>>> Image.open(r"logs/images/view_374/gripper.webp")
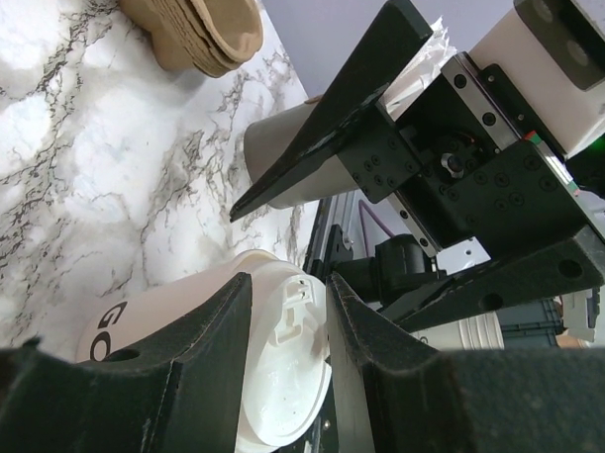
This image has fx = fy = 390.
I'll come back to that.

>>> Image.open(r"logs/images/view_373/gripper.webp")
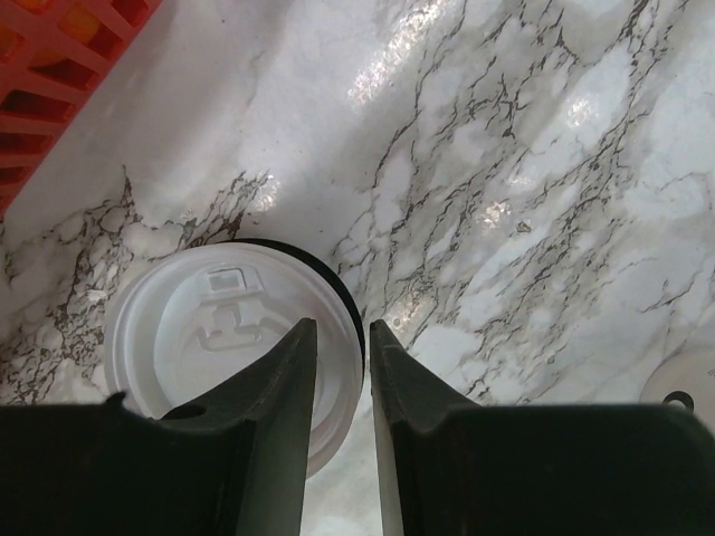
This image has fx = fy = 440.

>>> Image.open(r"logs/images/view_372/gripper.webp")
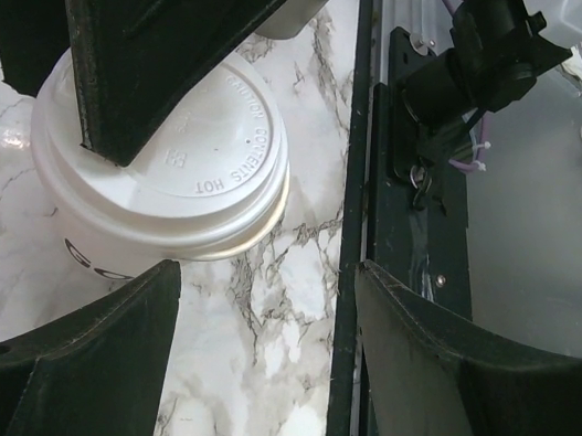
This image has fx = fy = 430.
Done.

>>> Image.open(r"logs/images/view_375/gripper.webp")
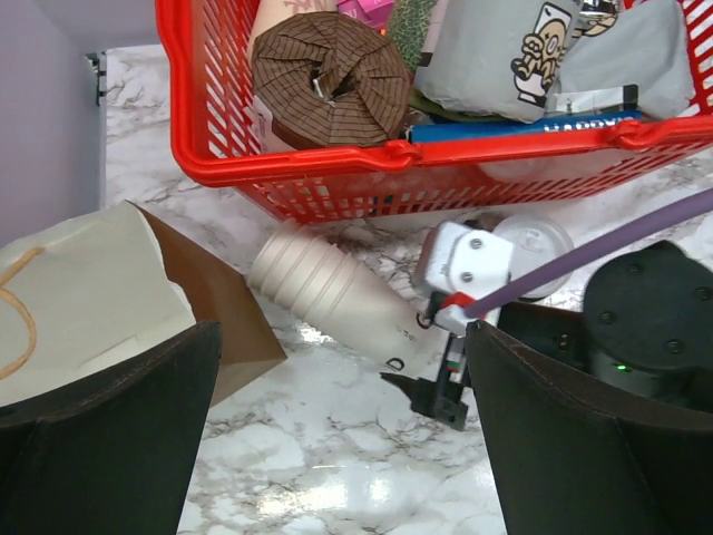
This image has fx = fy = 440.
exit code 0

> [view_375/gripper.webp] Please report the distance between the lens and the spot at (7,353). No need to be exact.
about 234 millimeters
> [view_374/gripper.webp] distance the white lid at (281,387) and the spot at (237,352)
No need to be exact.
about 67 millimeters
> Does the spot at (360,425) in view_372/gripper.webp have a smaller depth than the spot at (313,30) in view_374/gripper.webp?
yes
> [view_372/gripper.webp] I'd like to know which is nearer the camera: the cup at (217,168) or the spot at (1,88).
the cup at (217,168)
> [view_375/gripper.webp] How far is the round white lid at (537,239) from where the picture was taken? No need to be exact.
about 484 millimeters
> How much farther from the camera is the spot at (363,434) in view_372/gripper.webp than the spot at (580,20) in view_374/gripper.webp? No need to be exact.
179 millimeters
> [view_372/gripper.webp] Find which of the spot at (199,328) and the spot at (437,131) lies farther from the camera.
the spot at (437,131)
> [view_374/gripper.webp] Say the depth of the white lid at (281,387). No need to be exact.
about 170 millimeters
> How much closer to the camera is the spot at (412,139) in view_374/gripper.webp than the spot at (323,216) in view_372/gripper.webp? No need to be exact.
139 millimeters
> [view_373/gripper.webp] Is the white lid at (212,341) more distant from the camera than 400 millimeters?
no
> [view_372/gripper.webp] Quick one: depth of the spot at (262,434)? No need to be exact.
about 257 millimeters
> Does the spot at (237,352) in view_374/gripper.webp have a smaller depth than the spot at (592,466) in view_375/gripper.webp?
no
